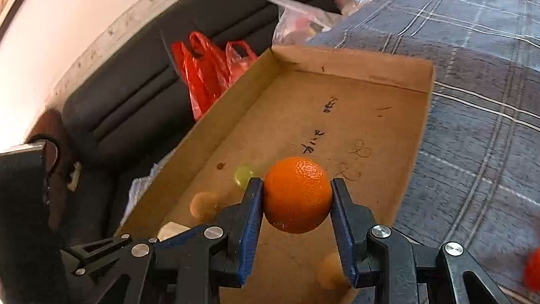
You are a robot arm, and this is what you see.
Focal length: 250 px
Estimate the width of the orange at [298, 195]: is it above 1 cm?
=> yes
To be at the green grape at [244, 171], must the orange at [298, 195] go farther from the camera or closer to it?
=> farther
